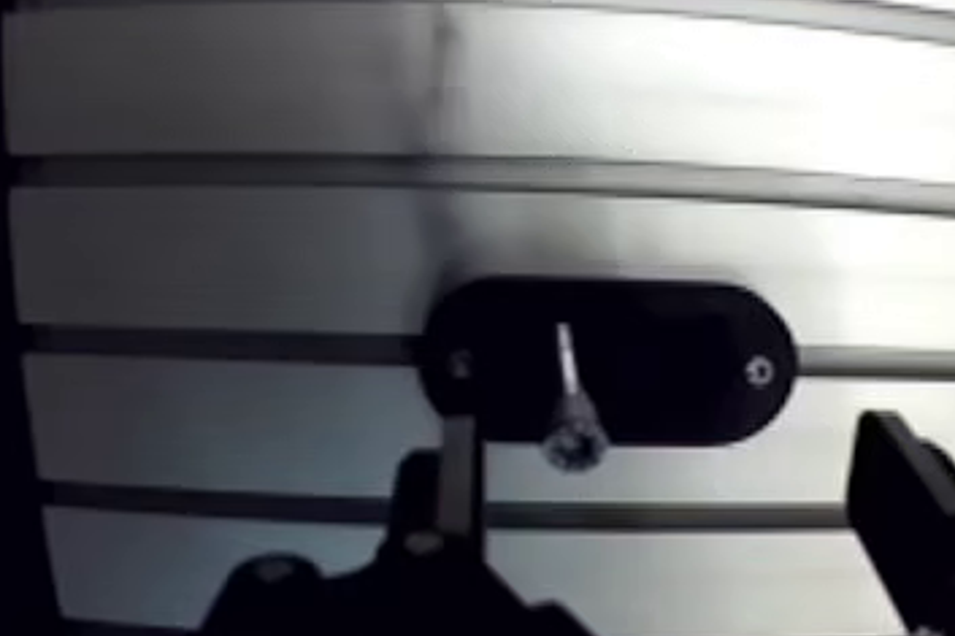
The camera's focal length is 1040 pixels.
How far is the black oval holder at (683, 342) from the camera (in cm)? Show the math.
Physical size ~ 10.6 cm
Edge pixels: (414, 356), (798, 368)
Size in the image = sqrt((798 - 414)**2 + (368 - 356)**2) = 384 px
Distance = focal length * physical size / size in the image = 1040 * 10.6 / 384 = 28.7 cm
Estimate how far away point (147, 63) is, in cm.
26.3
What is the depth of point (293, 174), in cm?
27.8
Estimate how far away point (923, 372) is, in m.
0.298
